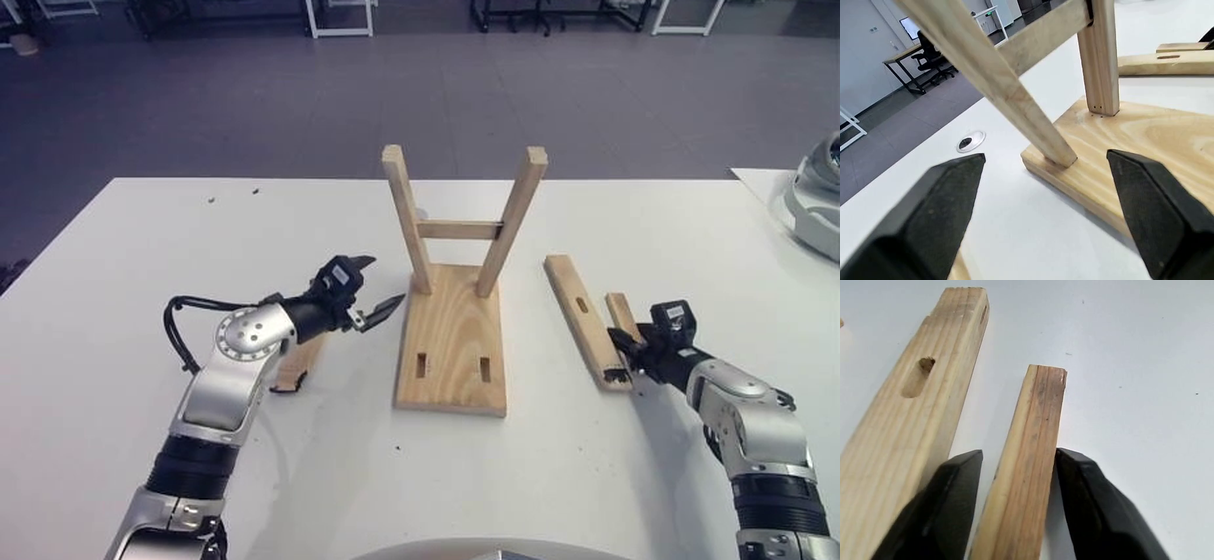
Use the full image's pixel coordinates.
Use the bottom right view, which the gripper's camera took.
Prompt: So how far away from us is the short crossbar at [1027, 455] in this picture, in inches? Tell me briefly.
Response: Estimated at 3.3 in.

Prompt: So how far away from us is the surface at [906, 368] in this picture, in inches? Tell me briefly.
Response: Estimated at 4.2 in.

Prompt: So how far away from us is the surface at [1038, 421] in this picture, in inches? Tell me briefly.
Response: Estimated at 3.7 in.

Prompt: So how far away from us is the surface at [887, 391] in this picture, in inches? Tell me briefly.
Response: Estimated at 3.9 in.

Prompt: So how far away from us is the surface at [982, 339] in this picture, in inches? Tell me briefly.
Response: Estimated at 5.8 in.

